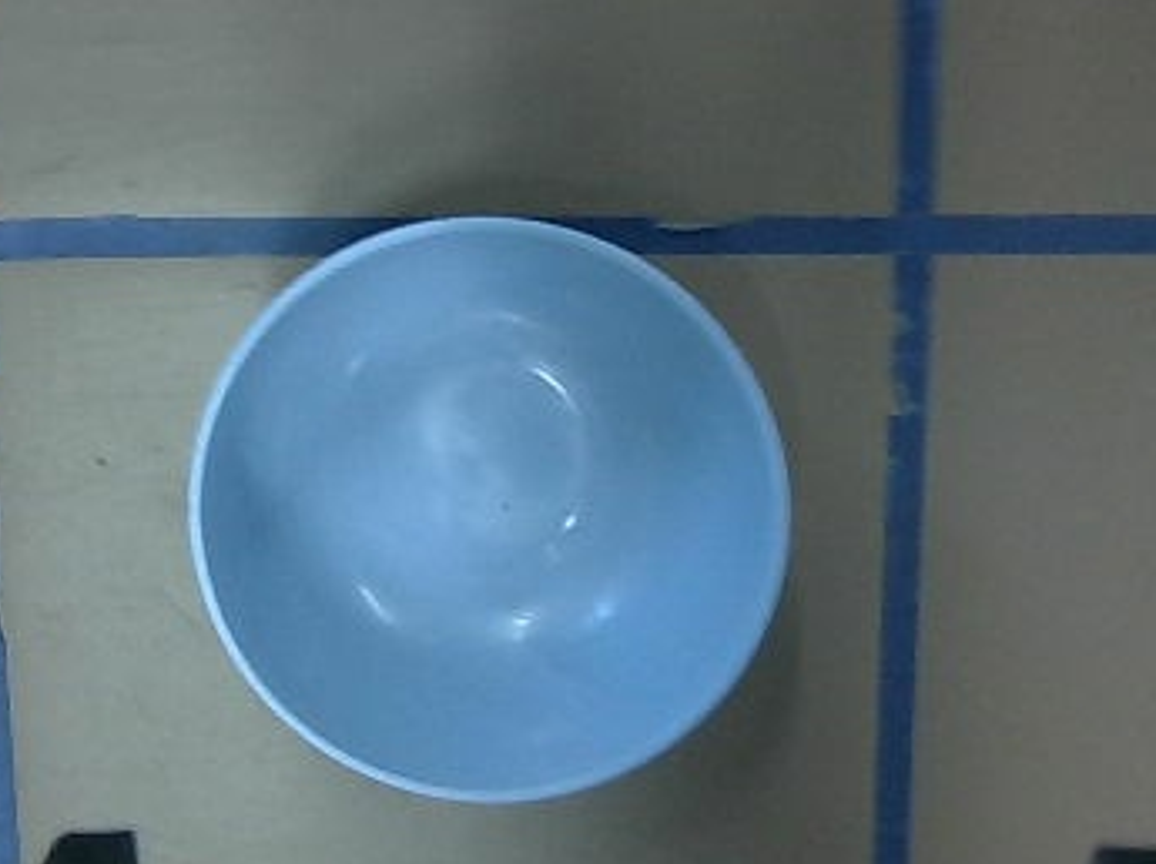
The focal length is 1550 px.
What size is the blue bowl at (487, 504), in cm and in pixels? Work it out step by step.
True size ~ 13.6 cm
Edge pixels: (192, 510), (789, 510)
Size in pixels = 789 - 192 = 597 px
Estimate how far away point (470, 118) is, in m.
0.39
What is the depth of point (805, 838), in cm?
42.7
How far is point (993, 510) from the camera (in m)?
0.41
